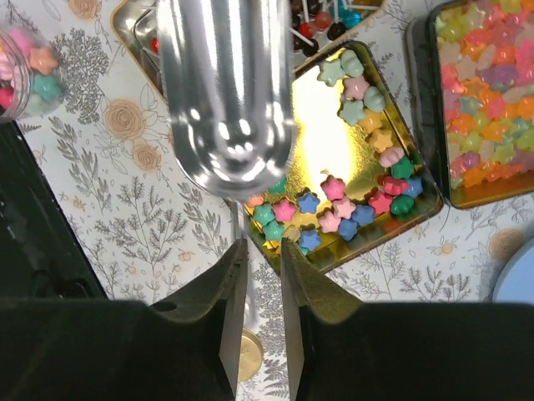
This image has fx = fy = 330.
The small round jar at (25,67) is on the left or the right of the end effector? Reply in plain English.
Measured against the claw, the small round jar at (25,67) lies left.

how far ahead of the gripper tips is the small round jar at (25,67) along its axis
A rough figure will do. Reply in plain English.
Ignoring sideways offset, the small round jar at (25,67) is ahead of the fingertips along the gripper's axis by 20 cm.

